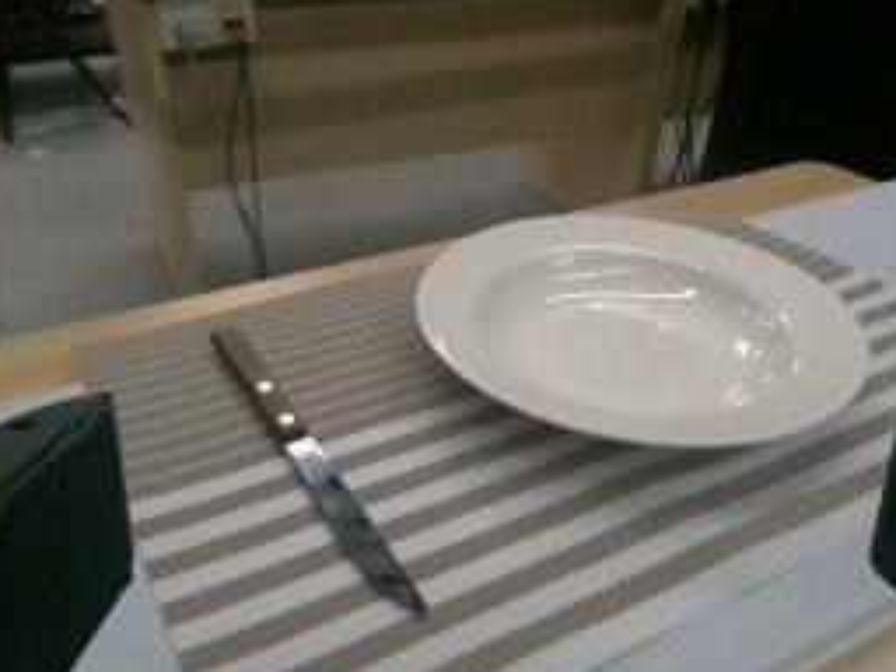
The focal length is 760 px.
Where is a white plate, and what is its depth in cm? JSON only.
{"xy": [649, 334], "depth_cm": 40.6}
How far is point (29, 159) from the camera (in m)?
2.584
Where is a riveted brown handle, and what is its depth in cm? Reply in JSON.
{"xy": [264, 390], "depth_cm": 35.6}
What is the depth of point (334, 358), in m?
0.397
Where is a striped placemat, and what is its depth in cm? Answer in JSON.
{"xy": [572, 537], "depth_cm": 29.7}
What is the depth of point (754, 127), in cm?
141.8
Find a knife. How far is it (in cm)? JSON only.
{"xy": [362, 537], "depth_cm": 29.2}
